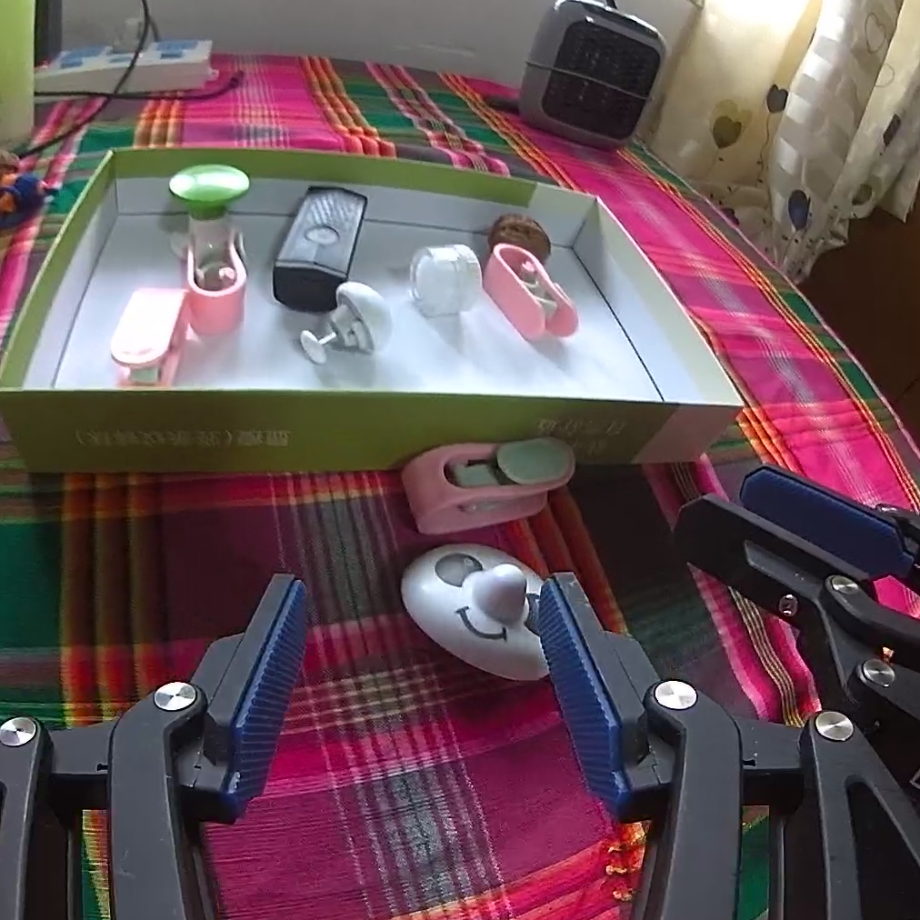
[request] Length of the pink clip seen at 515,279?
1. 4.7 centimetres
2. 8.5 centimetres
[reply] 1
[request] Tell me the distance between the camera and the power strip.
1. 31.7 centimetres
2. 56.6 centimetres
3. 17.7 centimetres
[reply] 1
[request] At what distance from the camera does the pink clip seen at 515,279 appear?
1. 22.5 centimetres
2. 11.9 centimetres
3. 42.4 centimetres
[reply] 1
